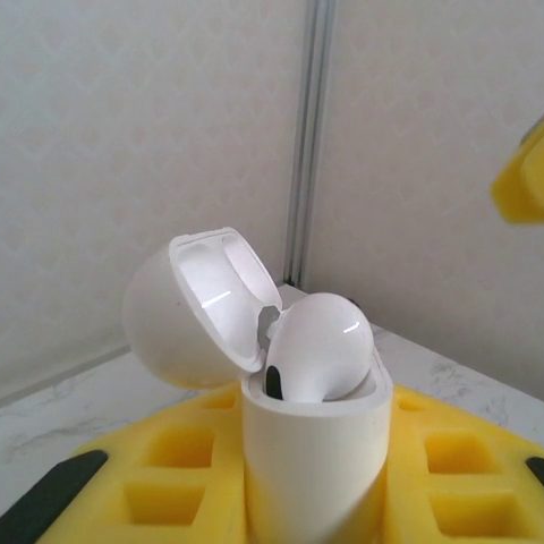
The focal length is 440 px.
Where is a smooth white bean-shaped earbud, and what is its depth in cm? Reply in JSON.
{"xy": [316, 346], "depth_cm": 6.1}
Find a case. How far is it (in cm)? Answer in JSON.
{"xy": [314, 453], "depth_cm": 5.4}
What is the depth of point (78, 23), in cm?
46.9
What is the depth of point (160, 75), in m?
0.56
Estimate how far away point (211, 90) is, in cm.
63.7
